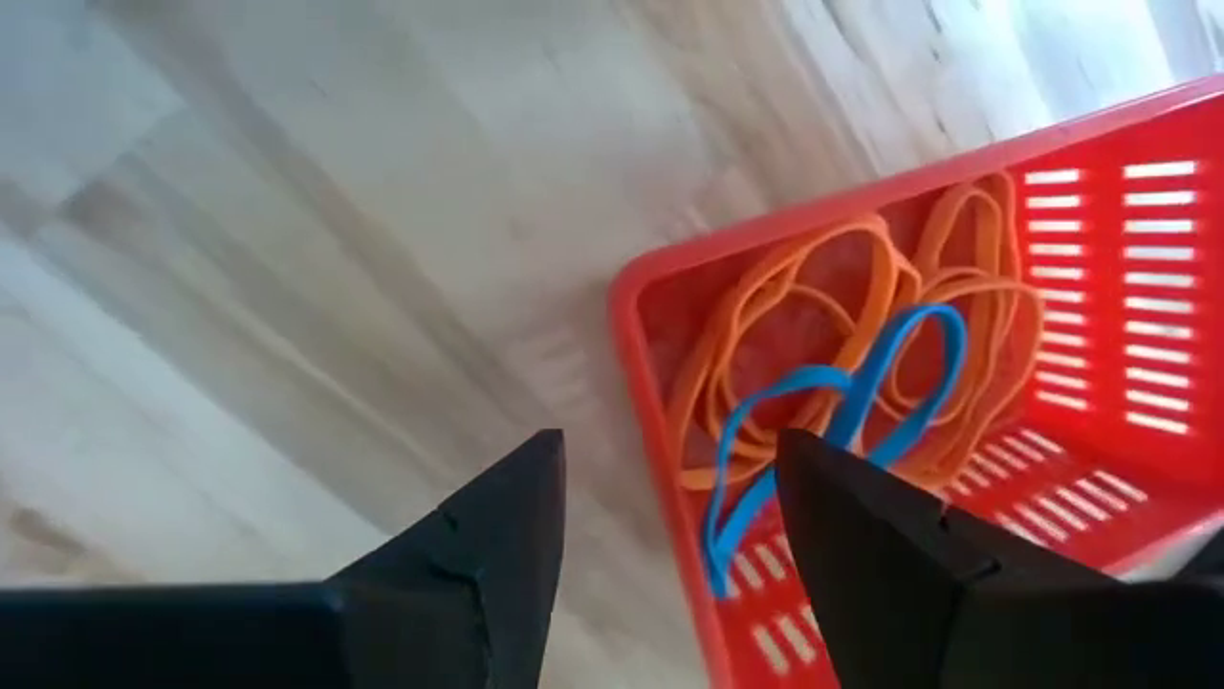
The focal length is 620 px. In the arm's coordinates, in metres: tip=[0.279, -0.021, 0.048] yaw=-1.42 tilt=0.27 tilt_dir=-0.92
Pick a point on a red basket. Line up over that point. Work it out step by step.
Red basket: pixel (1098, 479)
Where the gripper would land: (610, 362)
Offset right in the image ~ 0.142 m
Offset up in the image ~ -0.037 m
Image right, in the arm's axes = (cos(yaw), sin(yaw)) = (cos(-1.42), sin(-1.42)) = (0.150, -0.989)
Image up, in the arm's axes = (-sin(yaw), cos(yaw)) = (0.989, 0.150)
Move = offset right * image right + offset up * image up = 0.142 * (0.150, -0.989) + (-0.037) * (0.989, 0.150) = (-0.015, -0.146) m
New position = tip + move = (0.279, -0.021) + (-0.015, -0.146) = (0.264, -0.167) m
Distance to move = sqrt((-0.015)**2 + (-0.146)**2) = 0.147 m
Lined up before moving (within 0.02 m)? 0.147 >= 0.02, so no
